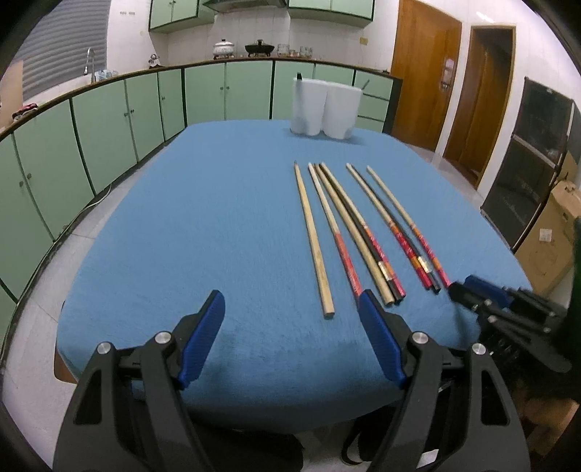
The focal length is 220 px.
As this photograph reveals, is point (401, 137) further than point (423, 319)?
Yes

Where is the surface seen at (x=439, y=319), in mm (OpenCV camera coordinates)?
(123, 68, 148)

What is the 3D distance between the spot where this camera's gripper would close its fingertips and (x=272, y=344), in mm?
36

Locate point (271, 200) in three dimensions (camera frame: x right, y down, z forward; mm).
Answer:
(-23, -42, 247)

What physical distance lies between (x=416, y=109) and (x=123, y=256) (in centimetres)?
303.9

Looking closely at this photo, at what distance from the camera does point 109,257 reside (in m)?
0.165

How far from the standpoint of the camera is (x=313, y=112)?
1.358 feet

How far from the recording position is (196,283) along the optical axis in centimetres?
16.0

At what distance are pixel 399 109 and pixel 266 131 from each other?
2.557m

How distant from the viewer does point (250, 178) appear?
0.928 ft

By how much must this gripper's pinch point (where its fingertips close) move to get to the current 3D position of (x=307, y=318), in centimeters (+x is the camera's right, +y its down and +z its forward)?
(1.1, 2.1, 1.6)

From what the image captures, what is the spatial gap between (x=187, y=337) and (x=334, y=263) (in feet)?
0.454

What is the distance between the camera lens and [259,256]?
0.609 feet

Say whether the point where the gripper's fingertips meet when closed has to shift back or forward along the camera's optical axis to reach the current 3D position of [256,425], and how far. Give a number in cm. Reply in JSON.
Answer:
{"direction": "back", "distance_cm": 3.8}

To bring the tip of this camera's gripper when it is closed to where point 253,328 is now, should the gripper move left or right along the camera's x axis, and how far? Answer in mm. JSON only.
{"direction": "left", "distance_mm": 26}

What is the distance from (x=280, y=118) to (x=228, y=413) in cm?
223.0

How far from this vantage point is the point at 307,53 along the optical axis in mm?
1543

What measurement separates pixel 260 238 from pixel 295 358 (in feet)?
0.365

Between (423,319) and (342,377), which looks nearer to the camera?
(342,377)

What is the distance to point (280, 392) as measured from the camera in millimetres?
109

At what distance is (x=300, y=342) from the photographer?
0.134 meters

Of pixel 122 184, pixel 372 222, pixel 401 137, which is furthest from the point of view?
pixel 401 137

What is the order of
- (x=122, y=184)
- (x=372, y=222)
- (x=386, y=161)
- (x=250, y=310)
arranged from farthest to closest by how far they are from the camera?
(x=122, y=184) > (x=386, y=161) > (x=372, y=222) > (x=250, y=310)

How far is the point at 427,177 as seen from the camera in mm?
365

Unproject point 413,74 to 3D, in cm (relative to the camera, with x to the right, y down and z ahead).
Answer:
(143.8, -193.0, 180.2)

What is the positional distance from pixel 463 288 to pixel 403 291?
60 mm

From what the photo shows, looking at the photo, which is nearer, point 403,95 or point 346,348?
point 346,348
